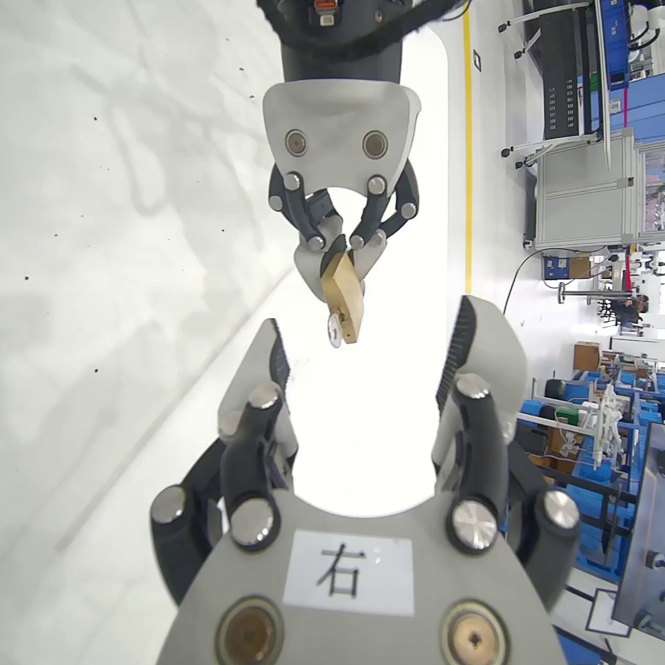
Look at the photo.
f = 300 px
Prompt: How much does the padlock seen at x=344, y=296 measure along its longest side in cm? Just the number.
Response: 4.4

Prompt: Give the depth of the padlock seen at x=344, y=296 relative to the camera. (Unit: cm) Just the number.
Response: 17.2

